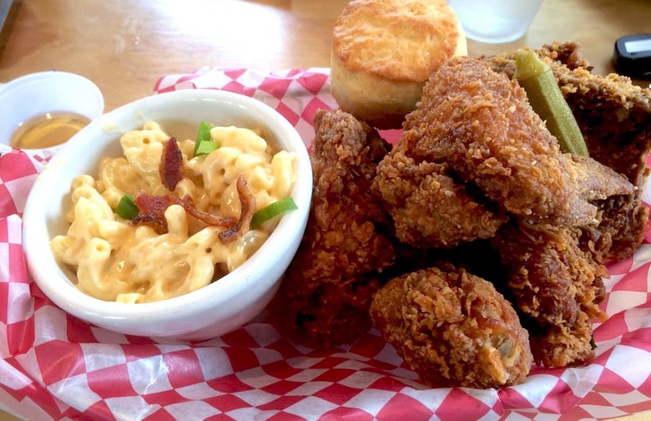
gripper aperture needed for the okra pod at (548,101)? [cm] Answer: approximately 1.4cm
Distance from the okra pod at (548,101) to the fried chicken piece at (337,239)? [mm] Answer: approximately 107mm
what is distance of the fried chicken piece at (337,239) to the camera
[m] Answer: approximately 0.324m
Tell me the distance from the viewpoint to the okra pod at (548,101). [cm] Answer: approximately 33.9cm
